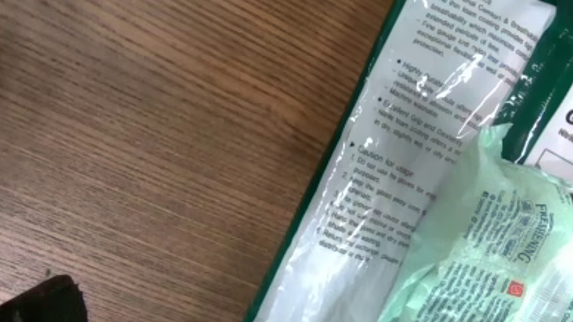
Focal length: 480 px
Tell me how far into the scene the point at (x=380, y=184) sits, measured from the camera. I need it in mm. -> Maybe 181 mm.
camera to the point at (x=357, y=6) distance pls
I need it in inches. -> 6.8 in or so.
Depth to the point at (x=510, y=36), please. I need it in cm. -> It's about 16.8 cm away.
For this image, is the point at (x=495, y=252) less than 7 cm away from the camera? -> No.
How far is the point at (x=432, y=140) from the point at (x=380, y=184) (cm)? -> My estimate is 2.6 cm.
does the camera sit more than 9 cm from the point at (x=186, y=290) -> Yes.
